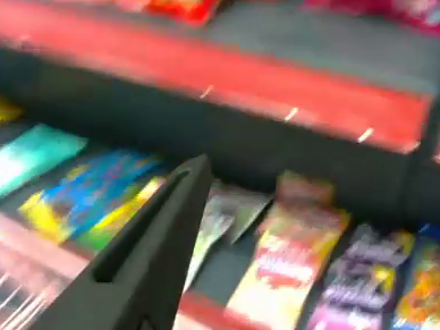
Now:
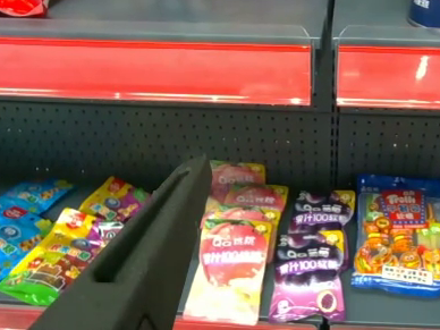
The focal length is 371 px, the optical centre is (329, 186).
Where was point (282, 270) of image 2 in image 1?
[328, 293]
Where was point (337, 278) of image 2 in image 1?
[377, 317]
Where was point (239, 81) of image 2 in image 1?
[355, 116]
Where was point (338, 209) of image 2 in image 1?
[395, 248]
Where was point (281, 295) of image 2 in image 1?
[321, 317]
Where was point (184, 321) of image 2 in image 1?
[225, 313]
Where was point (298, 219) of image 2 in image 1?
[354, 247]
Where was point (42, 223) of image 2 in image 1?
[130, 188]
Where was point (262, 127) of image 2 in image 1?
[343, 153]
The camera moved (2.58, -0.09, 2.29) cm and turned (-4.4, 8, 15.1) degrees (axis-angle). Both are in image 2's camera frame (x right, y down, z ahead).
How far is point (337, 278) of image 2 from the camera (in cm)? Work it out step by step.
Match in image 1: (377, 317)
Lens distortion: small
Without the rotation = (377, 317) rotated by (4.4, -8, -15.1) degrees = (353, 275)
Shift in x = 353 - 337 = 16 px
Pixels from centre = 353 - 329 = 24 px
Depth = (focal length * move right - pixels from centre * move ahead) / shift = (371 * 2.58 - 24 * 2.29) / 16 = (957.18 - 54.96) / 16 = 902.22 / 16 = 56.4 cm
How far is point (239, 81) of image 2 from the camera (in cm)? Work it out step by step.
Match in image 1: (355, 116)
Lens distortion: small
Without the rotation = (355, 116) rotated by (4.4, -8, -15.1) degrees = (280, 88)
Shift in x = 280 - 239 = 41 px
Pixels from centre = 280 - 329 = -49 px
Depth = (focal length * move right - pixels from centre * move ahead) / shift = (371 * 2.58 - (-49) * 2.29) / 41 = (957.18 - (-112.21)) / 41 = 1069.39 / 41 = 26.1 cm
